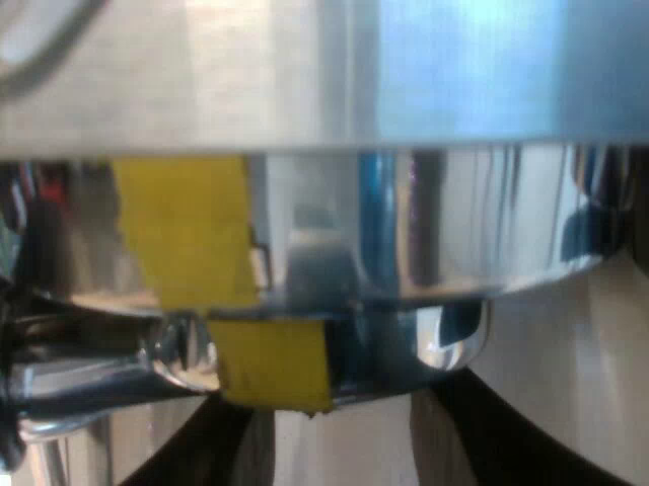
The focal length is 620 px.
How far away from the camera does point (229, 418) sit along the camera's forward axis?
85mm

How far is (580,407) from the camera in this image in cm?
17.0

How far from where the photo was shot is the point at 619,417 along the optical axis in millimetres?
169

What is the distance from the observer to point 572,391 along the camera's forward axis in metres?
0.17

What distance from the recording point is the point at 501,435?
2.99 inches

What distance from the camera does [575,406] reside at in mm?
170

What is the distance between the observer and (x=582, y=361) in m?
0.17
